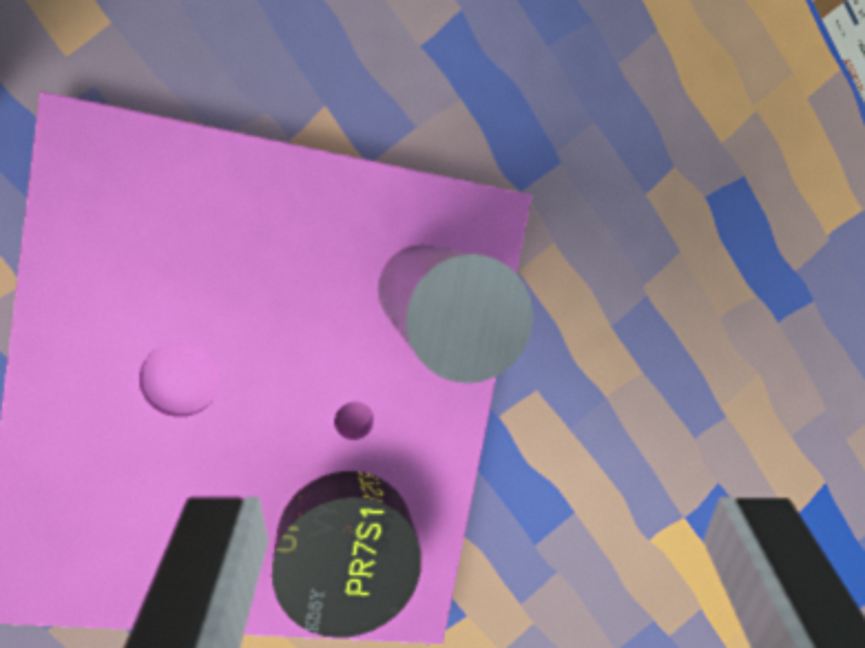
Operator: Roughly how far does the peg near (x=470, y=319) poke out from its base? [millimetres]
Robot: 61
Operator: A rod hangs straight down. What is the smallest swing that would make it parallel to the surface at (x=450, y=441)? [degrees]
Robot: 90
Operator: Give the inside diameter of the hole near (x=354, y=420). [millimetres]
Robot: 13
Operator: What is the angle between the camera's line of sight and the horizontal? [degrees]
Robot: 76
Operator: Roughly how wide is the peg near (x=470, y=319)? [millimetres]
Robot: 28
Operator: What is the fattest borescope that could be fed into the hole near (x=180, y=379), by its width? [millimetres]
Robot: 23
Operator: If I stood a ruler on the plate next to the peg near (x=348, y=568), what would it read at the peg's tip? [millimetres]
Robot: 19
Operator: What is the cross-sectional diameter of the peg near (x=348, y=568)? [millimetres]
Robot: 43
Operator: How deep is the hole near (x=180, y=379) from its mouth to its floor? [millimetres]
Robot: 3
